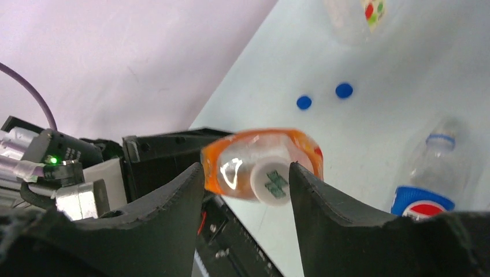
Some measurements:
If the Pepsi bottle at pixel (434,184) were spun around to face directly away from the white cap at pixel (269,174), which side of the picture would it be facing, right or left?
right

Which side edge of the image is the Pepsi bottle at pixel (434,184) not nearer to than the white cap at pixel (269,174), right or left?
left

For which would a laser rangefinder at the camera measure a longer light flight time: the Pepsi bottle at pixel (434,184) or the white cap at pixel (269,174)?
the Pepsi bottle

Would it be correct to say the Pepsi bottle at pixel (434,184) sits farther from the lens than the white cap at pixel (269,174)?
yes

